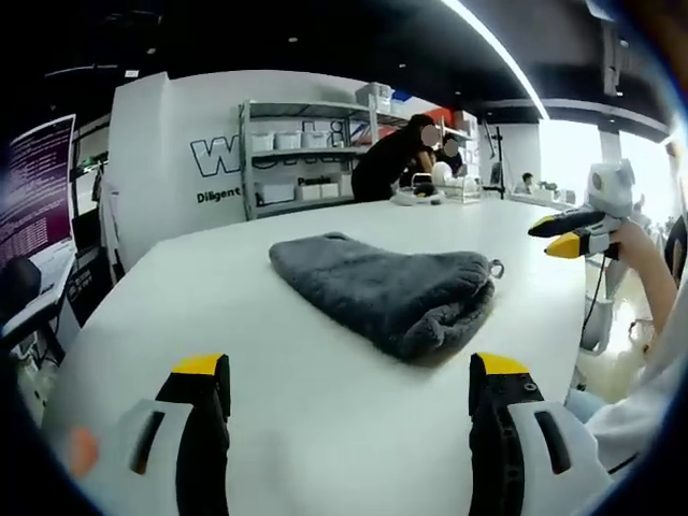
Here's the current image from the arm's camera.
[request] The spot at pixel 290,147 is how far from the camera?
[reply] About 2.24 metres.
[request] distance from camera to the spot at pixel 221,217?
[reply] About 2.38 metres.
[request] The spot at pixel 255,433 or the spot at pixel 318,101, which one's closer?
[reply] The spot at pixel 255,433.
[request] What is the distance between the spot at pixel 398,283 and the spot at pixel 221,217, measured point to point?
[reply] About 2.67 metres.
